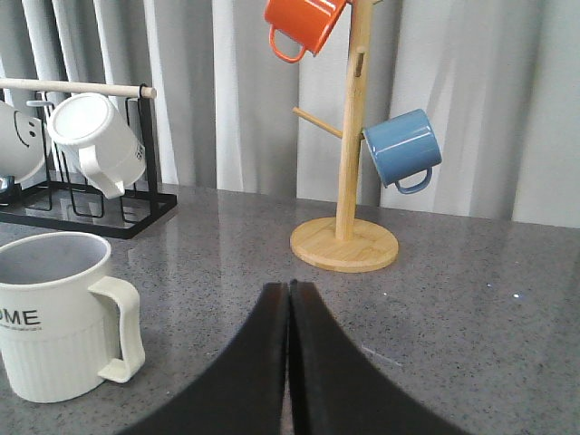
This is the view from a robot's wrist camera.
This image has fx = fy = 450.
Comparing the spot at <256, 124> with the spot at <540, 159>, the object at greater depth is the spot at <256, 124>.
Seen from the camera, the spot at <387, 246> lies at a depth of twenty-one inches.
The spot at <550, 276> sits twenty inches from the camera.
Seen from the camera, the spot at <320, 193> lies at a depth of twenty-eight inches.
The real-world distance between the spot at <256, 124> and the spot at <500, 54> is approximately fourteen inches.
